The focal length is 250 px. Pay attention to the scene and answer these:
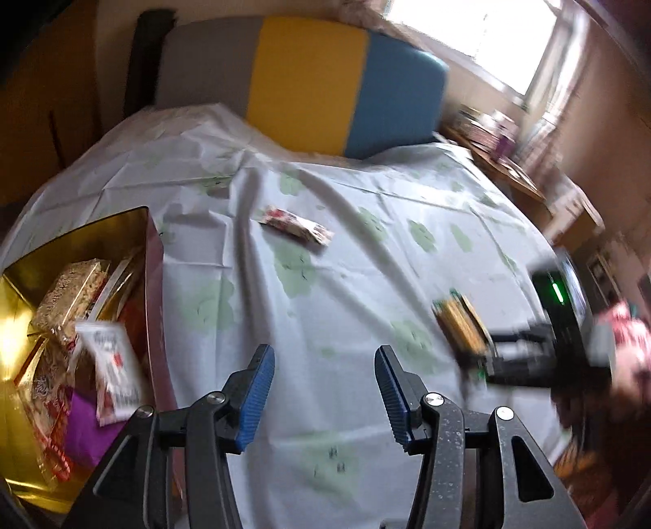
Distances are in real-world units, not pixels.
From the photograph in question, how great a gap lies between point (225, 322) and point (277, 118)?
0.79 metres

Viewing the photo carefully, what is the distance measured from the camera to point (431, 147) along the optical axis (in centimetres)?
78.5

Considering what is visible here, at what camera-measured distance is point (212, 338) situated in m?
0.20

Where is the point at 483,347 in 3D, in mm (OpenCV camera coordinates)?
(183, 73, 239)

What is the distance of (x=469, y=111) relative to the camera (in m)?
0.89

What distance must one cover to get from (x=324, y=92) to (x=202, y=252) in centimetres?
76.7

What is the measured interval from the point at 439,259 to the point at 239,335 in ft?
0.94

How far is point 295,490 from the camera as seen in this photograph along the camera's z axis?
140 mm

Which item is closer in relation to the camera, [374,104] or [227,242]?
[227,242]

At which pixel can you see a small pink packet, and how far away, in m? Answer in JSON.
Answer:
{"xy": [297, 226], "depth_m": 0.278}

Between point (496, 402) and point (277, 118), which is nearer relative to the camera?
point (496, 402)

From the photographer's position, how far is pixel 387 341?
0.24 metres

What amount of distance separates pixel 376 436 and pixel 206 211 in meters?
0.30

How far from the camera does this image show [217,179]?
1.043ft

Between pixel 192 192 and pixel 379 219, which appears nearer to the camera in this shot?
pixel 192 192

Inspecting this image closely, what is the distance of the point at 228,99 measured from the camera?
632 mm

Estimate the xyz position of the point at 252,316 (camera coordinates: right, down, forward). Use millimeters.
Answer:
(-64, 29, 219)

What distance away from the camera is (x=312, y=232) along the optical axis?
0.28 m
